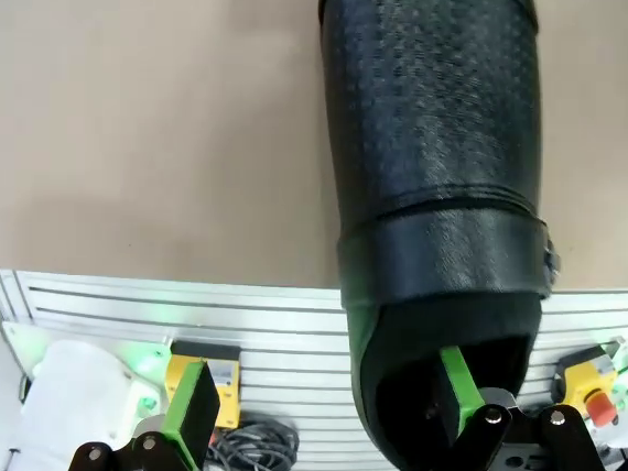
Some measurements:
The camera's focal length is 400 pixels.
Give me the depth of the bench at pixel (127, 108).
=> 15.8 cm
Depth reading at the glossy black leather shoe at pixel (430, 141)?
=> 10.2 cm
Which is more close to camera, pixel (310, 129) or pixel (507, 300)?
=> Pixel (507, 300)
Which has more distance from the camera: pixel (216, 199) or pixel (11, 464)?
=> Pixel (11, 464)
If I'm looking through this camera, how far away is pixel (274, 459)?
=> 50.1 cm
Which object lies further away from the lens, pixel (29, 288) or pixel (400, 211)?
=> Pixel (29, 288)
